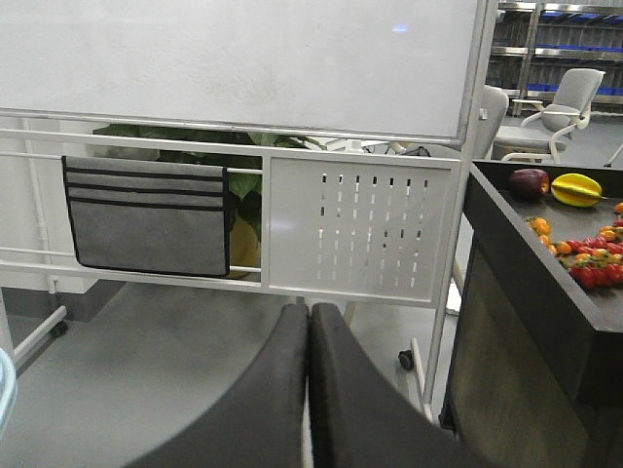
Question: What's the depth of the point at (588, 391) in this frame?
(A) 0.38 m
(B) 0.55 m
Answer: B

Question: Can you tell if the point at (601, 217) is closer to the camera than the point at (165, 281)?
(A) Yes
(B) No
Answer: A

Question: The point at (384, 292) — depth?
(A) 1.23 m
(B) 0.30 m
(C) 0.15 m
(D) 0.61 m
Answer: A

Question: distance camera the point at (464, 292)
(A) 0.31 m
(B) 2.43 m
(C) 1.22 m
(D) 0.62 m
Answer: C

Question: Say the depth of the point at (438, 336).
(A) 0.14 m
(B) 0.61 m
(C) 1.25 m
(D) 0.29 m
Answer: C

Question: Estimate the camera's range to the point at (482, 176).
(A) 2.17 m
(B) 1.05 m
(C) 3.12 m
(D) 1.51 m
Answer: B

